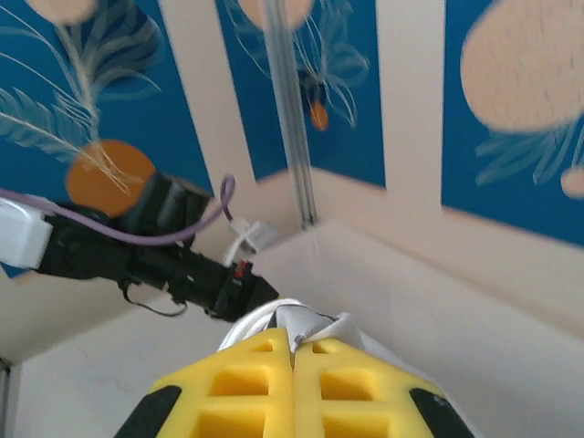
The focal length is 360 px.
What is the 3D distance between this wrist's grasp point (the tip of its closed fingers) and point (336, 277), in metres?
0.61

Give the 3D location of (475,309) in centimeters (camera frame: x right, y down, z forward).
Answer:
(29.1, 14.2, 55.7)

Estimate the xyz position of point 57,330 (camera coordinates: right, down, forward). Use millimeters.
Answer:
(-462, 221, 703)

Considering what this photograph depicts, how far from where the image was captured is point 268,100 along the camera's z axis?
2.706ft

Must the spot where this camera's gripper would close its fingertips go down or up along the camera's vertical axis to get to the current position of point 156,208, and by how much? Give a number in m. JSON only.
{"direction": "up", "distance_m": 0.045}

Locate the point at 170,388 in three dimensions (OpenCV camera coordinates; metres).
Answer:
(-0.021, 0.030, 0.063)

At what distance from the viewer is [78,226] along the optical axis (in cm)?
33.6

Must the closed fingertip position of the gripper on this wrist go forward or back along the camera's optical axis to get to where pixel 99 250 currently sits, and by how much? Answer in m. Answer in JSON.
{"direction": "forward", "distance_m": 0.251}

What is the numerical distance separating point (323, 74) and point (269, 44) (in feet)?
0.49

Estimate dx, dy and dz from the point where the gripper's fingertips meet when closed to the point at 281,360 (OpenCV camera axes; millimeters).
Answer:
(-3, -5, -21)

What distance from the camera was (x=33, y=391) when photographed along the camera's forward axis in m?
0.56

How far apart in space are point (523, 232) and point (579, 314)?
129 millimetres

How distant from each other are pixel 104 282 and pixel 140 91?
1.268 feet

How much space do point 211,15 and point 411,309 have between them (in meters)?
0.66

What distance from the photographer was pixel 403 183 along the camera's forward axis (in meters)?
0.66

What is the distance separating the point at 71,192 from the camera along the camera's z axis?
25.57 inches

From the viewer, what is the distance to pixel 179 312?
0.67 m

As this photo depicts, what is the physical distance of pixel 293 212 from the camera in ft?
3.15

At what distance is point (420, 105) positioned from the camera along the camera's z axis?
57.2 cm

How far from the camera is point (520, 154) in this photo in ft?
1.55

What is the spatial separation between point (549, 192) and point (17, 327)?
90.1 cm

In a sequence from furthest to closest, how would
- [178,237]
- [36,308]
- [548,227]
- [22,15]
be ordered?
[36,308] → [22,15] → [548,227] → [178,237]

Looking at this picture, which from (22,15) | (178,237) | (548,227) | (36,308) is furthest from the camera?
(36,308)

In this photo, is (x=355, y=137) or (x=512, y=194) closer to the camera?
(x=512, y=194)

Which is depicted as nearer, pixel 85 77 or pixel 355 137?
pixel 85 77

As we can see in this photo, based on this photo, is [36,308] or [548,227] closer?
[548,227]

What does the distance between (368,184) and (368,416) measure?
71.4 centimetres
